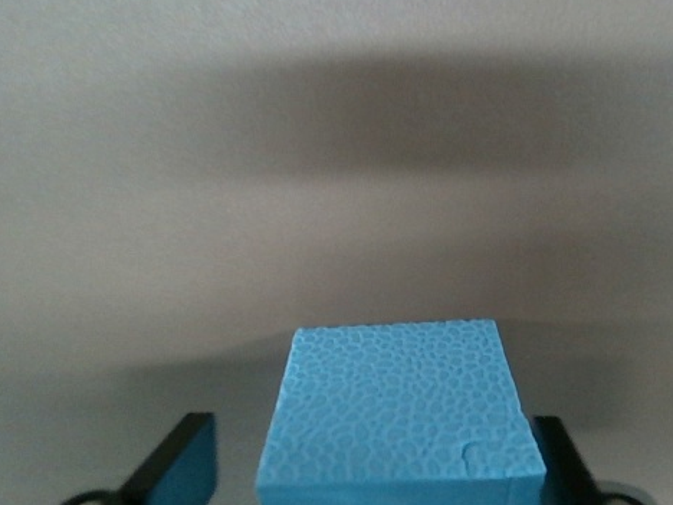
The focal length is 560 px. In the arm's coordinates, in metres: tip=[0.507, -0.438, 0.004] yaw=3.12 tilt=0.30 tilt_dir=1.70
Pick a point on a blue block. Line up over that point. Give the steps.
Blue block: pixel (397, 426)
Going straight down, the gripper lands at: (375, 398)
Offset right in the picture ≈ 0.006 m
Offset up in the picture ≈ 0.024 m (measured parallel to the ground, though from here the point appears below the landing spot)
Picture right, in the arm's axes = (cos(yaw), sin(yaw)) = (cos(3.12), sin(3.12)) = (-1.000, 0.022)
Picture up, in the arm's axes = (-sin(yaw), cos(yaw)) = (-0.022, -1.000)
Move = offset right × picture right + offset up × picture up = 0.006 × (-1.000, 0.022) + 0.024 × (-0.022, -1.000) = (-0.007, -0.024) m
New position = tip + move = (0.507, -0.438) + (-0.007, -0.024) = (0.500, -0.462) m
Length of the move = √((-0.007)² + (-0.024)²) = 0.025 m
Lined up to begin with (within 0.02 m)? 0.025 ≥ 0.02, so no
